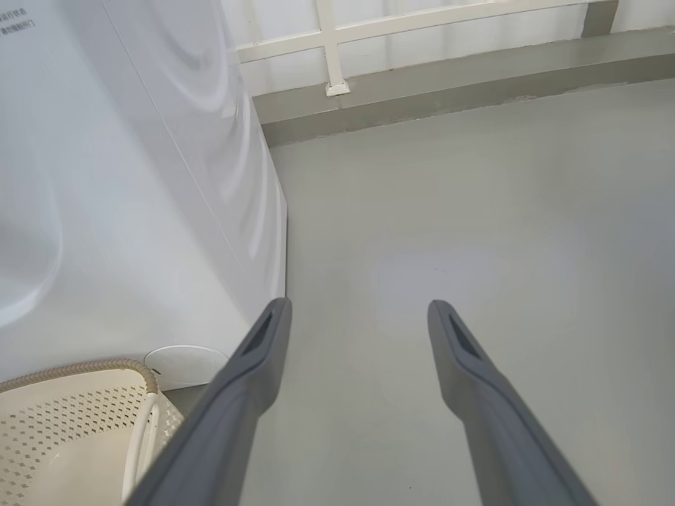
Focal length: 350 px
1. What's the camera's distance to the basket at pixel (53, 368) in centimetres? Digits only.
41.9
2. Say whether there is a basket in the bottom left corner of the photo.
Yes, there is a basket in the bottom left corner.
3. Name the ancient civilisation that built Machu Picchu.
The Inca
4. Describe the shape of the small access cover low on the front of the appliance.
Round
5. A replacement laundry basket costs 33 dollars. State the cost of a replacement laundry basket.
33 dollars
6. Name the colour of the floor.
Grey
